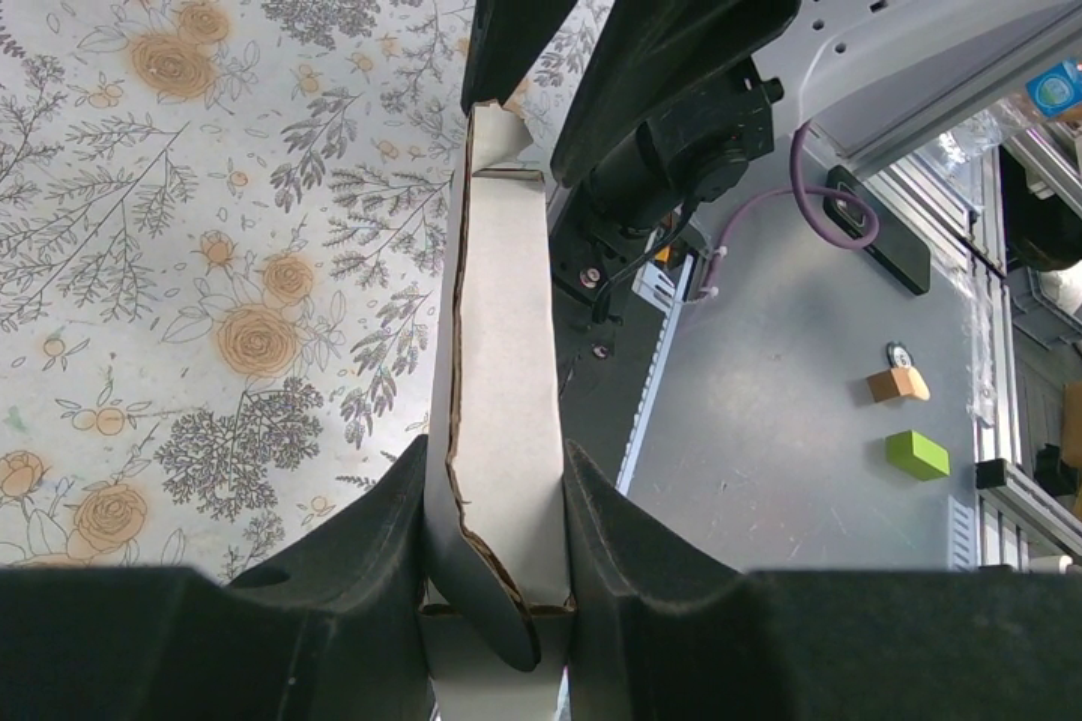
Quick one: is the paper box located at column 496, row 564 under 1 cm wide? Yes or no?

no

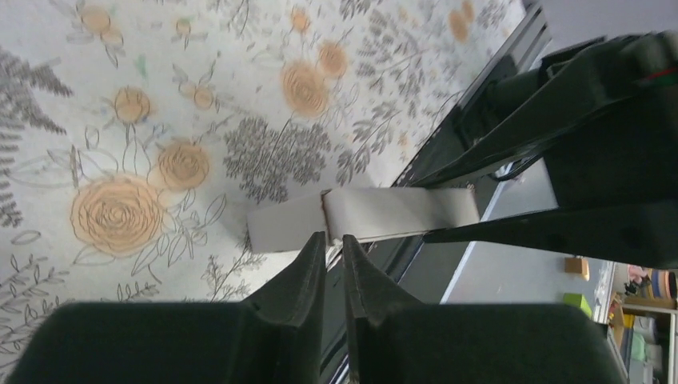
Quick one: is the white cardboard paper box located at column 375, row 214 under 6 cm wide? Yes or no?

yes

